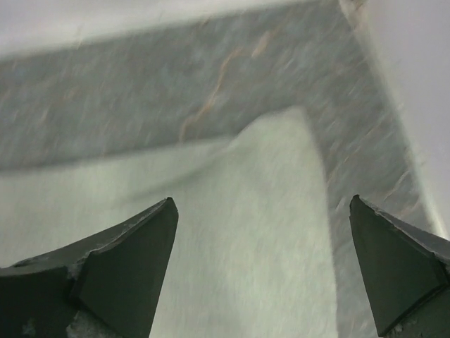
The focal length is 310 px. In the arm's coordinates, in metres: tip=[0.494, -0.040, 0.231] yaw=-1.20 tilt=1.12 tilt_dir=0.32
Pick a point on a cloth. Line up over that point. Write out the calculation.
Cloth: at (249, 287)
Going straight down, the gripper lands at: (244, 226)
Gap right in the picture ≈ 0.006 m
Gap up in the picture ≈ -0.069 m
Picture right, in the arm's axes = (cos(yaw), sin(yaw)) = (cos(-1.20), sin(-1.20)) = (0.362, -0.932)
Picture up, in the arm's axes = (-sin(yaw), cos(yaw)) = (0.932, 0.362)
Move = gap right × picture right + gap up × picture up = 0.006 × (0.362, -0.932) + (-0.069) × (0.932, 0.362) = (-0.062, -0.031) m
Target = tip + move = (0.494, -0.040) + (-0.062, -0.031) = (0.432, -0.071) m
Length of the move = √((-0.062)² + (-0.031)²) = 0.069 m
Lined up before the move (within 0.02 m)? 0.069 ≥ 0.02, so no
